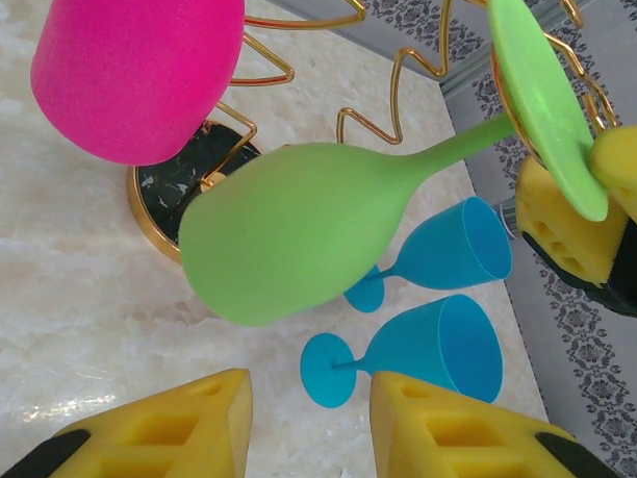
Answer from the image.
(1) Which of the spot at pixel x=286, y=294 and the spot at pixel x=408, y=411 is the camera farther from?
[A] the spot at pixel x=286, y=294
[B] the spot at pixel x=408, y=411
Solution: [A] the spot at pixel x=286, y=294
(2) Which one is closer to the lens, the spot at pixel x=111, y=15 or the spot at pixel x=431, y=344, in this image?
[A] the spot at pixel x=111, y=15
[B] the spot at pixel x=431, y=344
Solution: [A] the spot at pixel x=111, y=15
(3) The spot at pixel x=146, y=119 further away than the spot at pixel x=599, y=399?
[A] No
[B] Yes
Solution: [A] No
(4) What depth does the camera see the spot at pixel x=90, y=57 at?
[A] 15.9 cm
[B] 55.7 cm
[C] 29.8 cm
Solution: [A] 15.9 cm
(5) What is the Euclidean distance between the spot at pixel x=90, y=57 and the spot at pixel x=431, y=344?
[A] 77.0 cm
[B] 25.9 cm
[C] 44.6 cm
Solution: [B] 25.9 cm
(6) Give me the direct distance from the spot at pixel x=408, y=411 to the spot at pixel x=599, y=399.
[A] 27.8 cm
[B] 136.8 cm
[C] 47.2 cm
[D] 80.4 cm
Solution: [D] 80.4 cm
